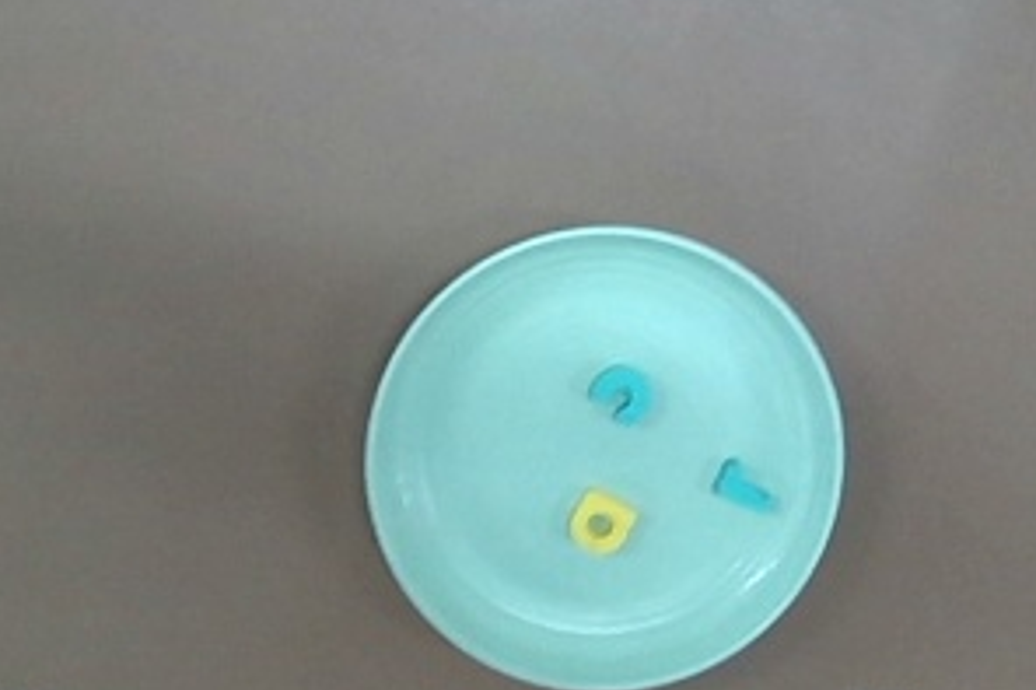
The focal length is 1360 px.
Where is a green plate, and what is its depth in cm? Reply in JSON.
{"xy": [498, 429], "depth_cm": 57.6}
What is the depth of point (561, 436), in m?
0.578
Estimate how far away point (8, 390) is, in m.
0.575
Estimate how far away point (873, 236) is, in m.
0.581
